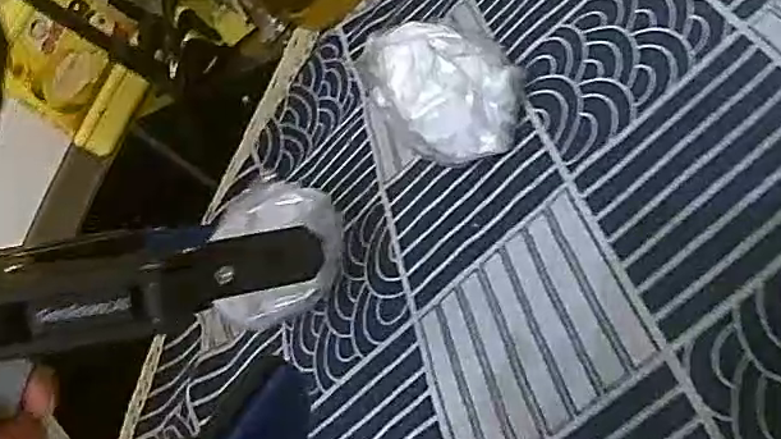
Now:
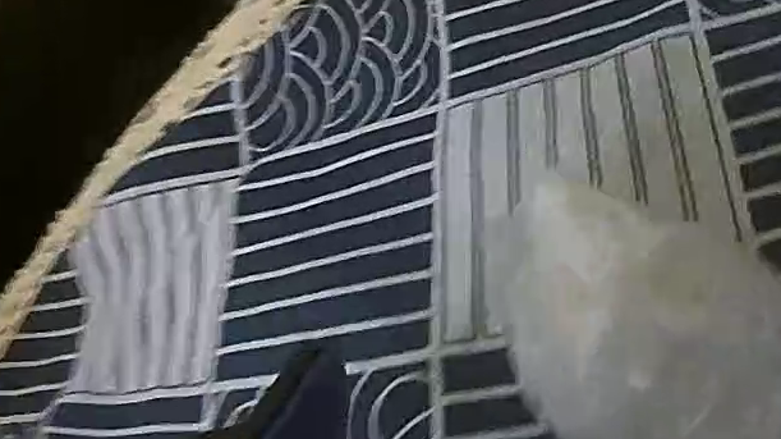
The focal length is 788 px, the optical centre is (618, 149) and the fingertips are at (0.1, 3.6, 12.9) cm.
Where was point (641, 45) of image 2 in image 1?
[445, 20]
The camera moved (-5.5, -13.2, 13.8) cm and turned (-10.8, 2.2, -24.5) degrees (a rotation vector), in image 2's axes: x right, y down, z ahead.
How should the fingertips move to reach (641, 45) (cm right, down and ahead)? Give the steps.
Match in image 1: (445, 20)
Lens distortion: small
Without the rotation = (445, 20) rotated by (10.8, -2.2, 24.5) degrees = (509, -209)
Disparity in y = -209 - 45 = -254 px
Pixels from centre = -209 - 149 = -358 px
Depth = (focal length * move down - pixels from centre * move ahead) / disparity = (788 * (-13.2) - (-358) * 13.8) / (-254) = (-10401.6 - (-4940.4)) / (-254) = -5461.2 / (-254) = 21.5 cm
Right of the camera = (x - centre x) * depth / focal length = (641 - 618) * 21.5 / 788 = 0.6 cm
Down from the camera = (y - centre y) * depth / focal length = (45 - 149) * 21.5 / 788 = -2.8 cm
From the fingertips = (right, down, depth) - fingertips = (0.6, -2.8, 21.5) - (0.1, 3.6, 12.9) = (0.5, -6.4, 8.6) cm
Would the fingertips close on that exact spot? no
